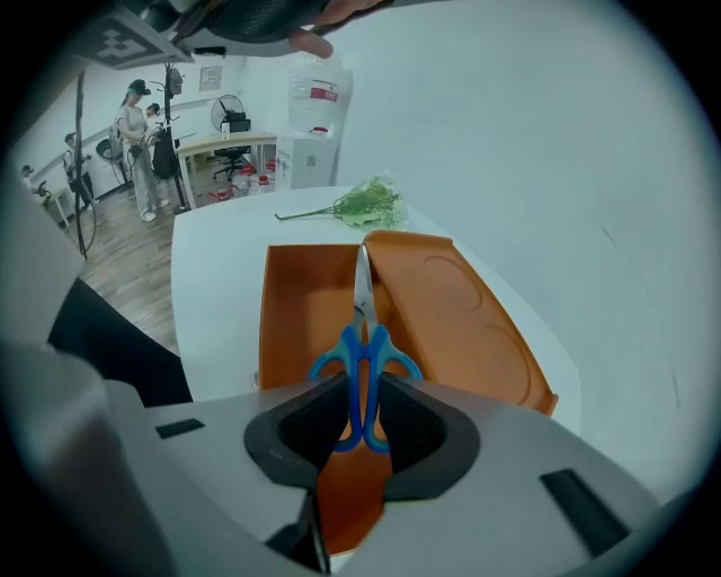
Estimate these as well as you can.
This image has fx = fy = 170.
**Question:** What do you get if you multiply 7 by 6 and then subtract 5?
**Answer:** You get 37.

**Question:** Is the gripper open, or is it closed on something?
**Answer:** It is closed on the handles of a pair of scissors.

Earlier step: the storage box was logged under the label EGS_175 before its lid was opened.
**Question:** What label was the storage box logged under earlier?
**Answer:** It was logged under EGS_175.

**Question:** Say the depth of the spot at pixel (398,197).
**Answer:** Roughly 31.8 centimetres from the viewpoint.

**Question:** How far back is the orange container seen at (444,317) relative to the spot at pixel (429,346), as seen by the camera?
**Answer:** Around 2.3 centimetres, I think.

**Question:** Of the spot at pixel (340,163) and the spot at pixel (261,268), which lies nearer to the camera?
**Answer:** The spot at pixel (261,268) is closer.

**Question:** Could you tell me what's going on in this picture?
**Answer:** A gripper holds a pair of blue-handled scissors over an open orange box on a white table, with a sprig of greenery nearby and people in the room behind.

